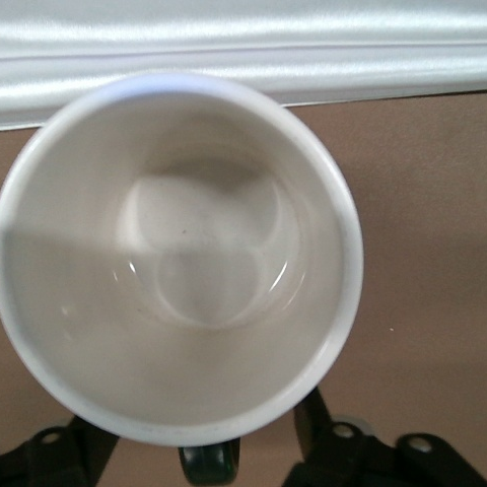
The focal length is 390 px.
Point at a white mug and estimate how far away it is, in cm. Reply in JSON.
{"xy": [177, 248], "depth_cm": 17.2}
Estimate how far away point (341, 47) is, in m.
0.157
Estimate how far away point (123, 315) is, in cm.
14.4
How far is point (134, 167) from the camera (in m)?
0.152
